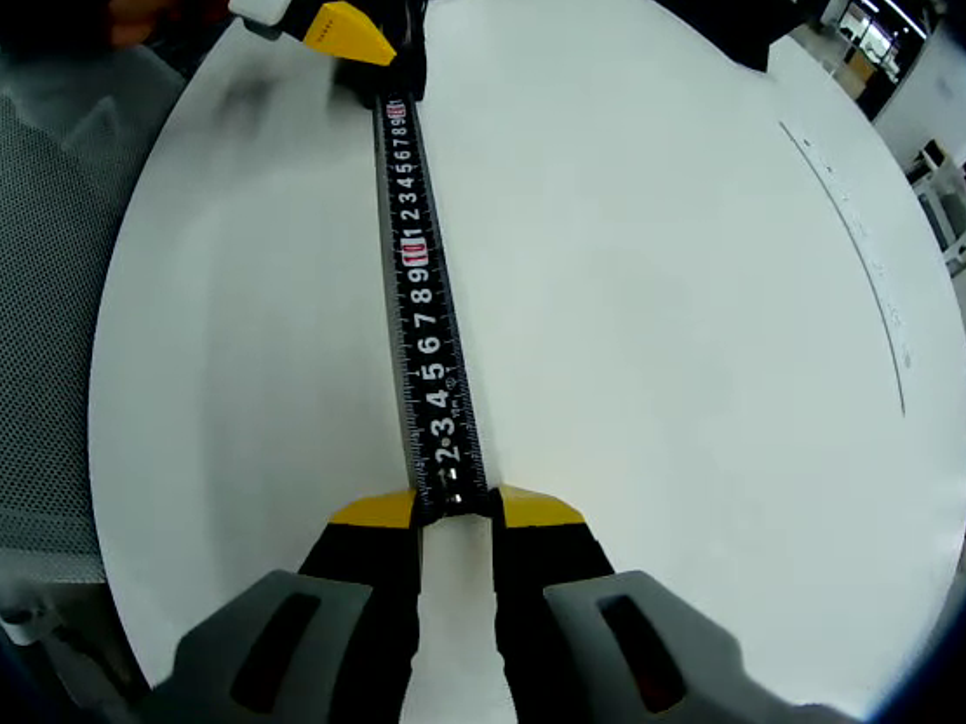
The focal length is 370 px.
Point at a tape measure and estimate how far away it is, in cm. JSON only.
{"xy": [441, 432], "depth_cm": 11.9}
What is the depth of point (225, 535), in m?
0.118
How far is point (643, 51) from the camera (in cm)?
23.2
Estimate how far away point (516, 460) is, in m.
0.129
